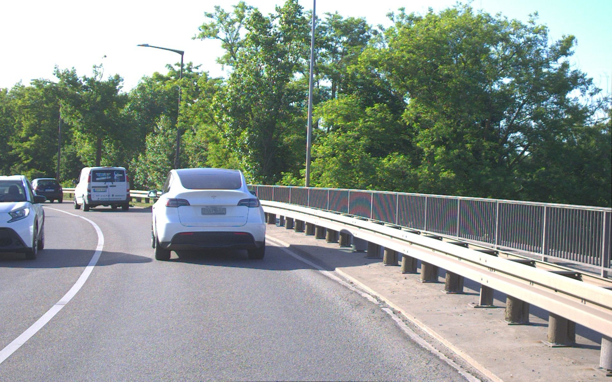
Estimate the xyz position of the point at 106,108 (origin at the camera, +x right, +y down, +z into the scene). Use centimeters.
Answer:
(-1162, -464, 6437)

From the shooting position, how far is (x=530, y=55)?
40458mm

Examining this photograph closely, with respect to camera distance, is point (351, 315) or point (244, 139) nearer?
point (351, 315)

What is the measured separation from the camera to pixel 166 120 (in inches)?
3093

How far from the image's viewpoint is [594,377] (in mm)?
7799

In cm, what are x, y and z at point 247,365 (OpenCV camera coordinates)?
(-46, 143, 879)

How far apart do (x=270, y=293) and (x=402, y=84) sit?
26.8 m

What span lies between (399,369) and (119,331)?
3.27m

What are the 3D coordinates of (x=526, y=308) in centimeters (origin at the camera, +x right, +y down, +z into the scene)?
(210, 114, 1034)

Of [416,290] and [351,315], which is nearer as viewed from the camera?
[351,315]

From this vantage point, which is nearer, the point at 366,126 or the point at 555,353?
the point at 555,353

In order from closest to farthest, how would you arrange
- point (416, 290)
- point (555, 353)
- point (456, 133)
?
point (555, 353)
point (416, 290)
point (456, 133)

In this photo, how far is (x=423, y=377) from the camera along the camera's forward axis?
830 cm

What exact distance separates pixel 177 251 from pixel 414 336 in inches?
344

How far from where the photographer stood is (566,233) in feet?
56.7

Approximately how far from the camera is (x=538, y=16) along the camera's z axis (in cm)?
4038

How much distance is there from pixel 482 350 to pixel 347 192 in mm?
24769

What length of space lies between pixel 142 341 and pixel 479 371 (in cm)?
322

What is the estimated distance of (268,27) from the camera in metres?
45.5

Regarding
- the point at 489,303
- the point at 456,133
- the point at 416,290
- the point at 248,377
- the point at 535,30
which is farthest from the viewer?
the point at 535,30

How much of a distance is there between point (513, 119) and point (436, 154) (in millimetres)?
3401

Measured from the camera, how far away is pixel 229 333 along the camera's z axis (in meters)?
10.5

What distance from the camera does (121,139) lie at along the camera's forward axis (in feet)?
217
